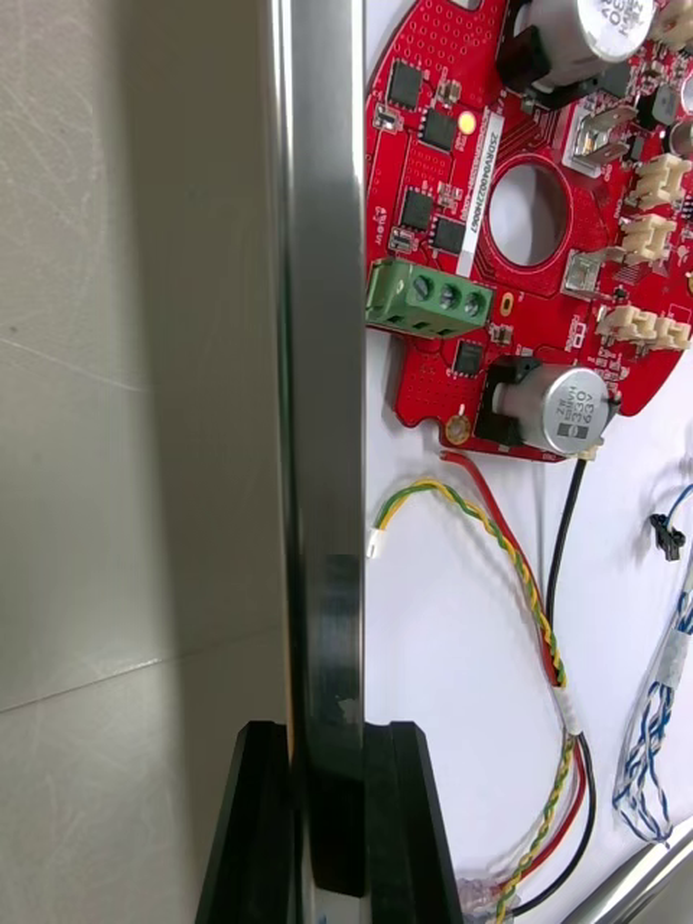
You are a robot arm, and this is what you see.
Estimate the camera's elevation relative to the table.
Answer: The camera is 10.1 centimetres above the table.
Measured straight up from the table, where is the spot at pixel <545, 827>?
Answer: The spot at pixel <545, 827> is 0.0 centimetres above the table.
